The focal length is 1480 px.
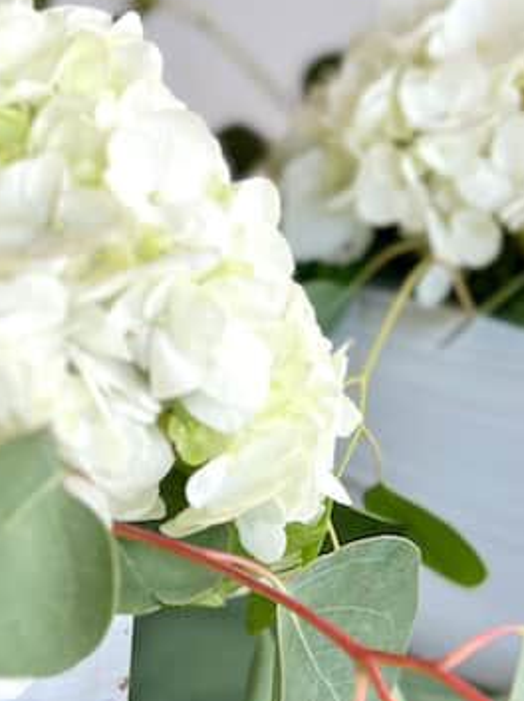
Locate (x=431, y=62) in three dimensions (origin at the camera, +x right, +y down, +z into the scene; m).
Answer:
(0.07, -0.13, 0.68)

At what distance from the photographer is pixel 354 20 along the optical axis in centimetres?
143

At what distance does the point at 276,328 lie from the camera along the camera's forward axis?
0.43 metres

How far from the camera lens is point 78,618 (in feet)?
1.21

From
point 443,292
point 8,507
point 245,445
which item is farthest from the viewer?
point 443,292

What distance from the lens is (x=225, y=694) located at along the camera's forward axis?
695 mm

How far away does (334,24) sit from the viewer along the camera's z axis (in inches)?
57.2

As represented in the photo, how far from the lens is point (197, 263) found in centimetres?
41

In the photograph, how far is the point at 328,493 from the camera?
466 millimetres

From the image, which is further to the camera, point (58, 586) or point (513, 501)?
point (513, 501)

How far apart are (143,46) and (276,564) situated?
0.17 metres

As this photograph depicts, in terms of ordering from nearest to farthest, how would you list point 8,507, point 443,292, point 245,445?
point 8,507
point 245,445
point 443,292

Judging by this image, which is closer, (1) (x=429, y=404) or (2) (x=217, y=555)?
(2) (x=217, y=555)

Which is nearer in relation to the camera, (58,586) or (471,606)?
(58,586)

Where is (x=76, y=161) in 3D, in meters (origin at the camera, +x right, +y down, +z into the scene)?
(-0.05, -0.05, 0.42)

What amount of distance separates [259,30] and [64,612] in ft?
3.84

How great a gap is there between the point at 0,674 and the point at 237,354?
0.11 metres

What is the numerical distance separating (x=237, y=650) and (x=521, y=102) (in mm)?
291

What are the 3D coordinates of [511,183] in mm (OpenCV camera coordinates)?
(105, -70, 653)

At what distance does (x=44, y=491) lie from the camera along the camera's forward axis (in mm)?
362

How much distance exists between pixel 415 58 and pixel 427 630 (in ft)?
0.92

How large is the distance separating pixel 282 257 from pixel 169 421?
63mm

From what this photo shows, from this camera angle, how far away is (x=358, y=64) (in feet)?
2.34
